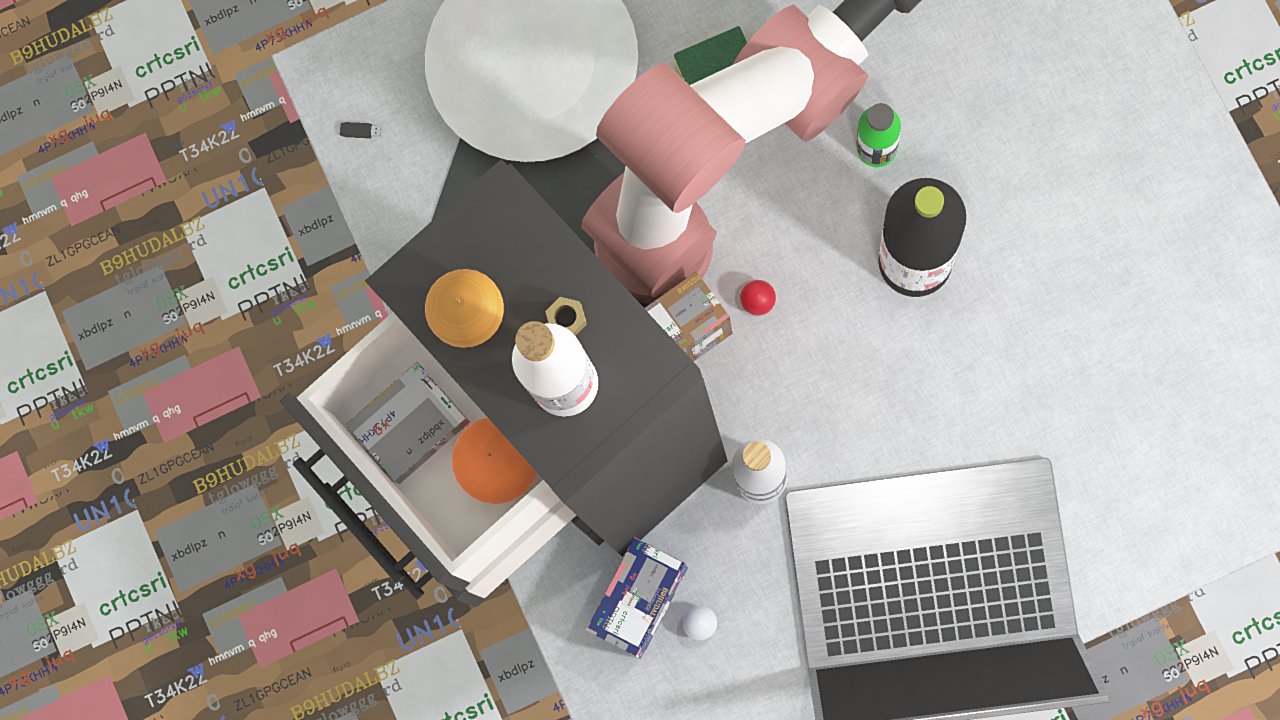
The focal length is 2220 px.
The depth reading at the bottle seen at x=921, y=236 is 7.8 feet.
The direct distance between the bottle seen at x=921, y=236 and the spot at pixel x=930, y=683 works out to 1.6 feet.
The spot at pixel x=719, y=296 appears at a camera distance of 8.7 feet.
